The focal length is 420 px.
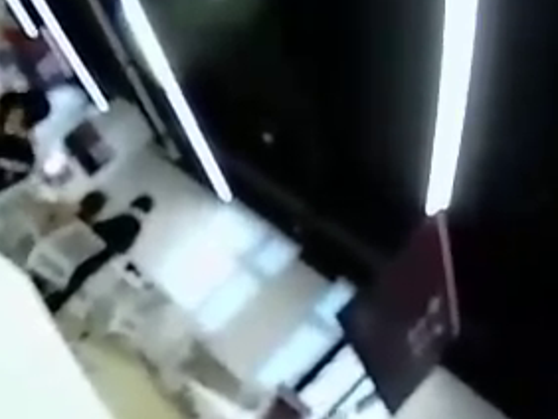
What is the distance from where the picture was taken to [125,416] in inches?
104.96

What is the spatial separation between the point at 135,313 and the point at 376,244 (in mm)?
2368

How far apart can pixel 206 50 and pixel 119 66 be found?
7.639 feet

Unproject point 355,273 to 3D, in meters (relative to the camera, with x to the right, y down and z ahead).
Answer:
(0.859, 0.721, 4.590)

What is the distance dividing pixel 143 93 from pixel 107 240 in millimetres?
2732

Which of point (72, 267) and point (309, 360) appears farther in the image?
point (309, 360)

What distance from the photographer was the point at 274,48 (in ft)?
9.62

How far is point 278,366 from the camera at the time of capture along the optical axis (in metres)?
4.13

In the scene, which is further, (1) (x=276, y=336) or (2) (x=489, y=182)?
(1) (x=276, y=336)

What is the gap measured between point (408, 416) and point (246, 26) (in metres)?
3.82

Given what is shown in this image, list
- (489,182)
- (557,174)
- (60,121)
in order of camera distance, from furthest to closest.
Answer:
(60,121)
(489,182)
(557,174)

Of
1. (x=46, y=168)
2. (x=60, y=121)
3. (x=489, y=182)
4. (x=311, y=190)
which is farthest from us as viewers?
(x=60, y=121)

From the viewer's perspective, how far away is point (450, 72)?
5.291ft

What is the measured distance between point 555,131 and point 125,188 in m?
5.21

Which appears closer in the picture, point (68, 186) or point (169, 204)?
point (68, 186)

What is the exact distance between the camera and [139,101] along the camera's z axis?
17.898ft

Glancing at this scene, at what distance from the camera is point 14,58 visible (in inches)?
95.52

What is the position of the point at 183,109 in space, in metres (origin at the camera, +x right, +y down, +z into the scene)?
(-1.053, -1.113, 4.407)

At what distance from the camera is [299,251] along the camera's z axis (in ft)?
16.27

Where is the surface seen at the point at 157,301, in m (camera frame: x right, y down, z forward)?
(-0.974, 0.714, 3.146)

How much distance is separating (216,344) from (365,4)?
3.61m

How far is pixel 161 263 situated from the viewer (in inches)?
192.57

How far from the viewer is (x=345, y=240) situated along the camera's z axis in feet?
14.13
